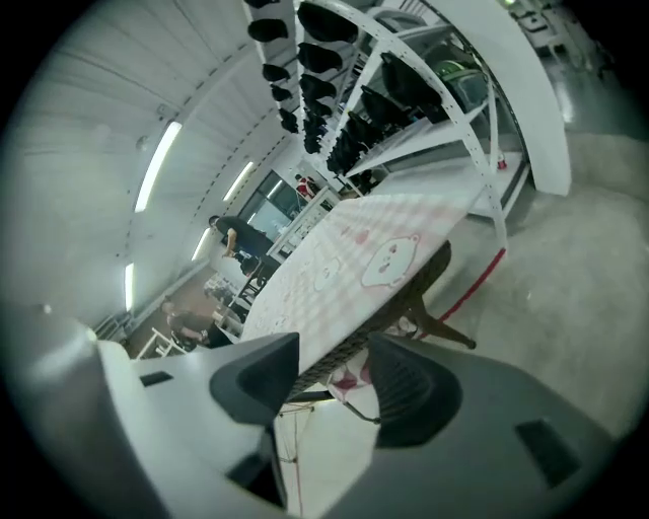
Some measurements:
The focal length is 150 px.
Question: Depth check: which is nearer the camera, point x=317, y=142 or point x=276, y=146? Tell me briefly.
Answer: Point x=317, y=142, by the look of it.

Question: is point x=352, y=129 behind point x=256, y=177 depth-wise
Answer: No

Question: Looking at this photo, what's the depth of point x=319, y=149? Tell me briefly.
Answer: I'd estimate 1.80m.

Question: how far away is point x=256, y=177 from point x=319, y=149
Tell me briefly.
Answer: Roughly 3.85m in a straight line.

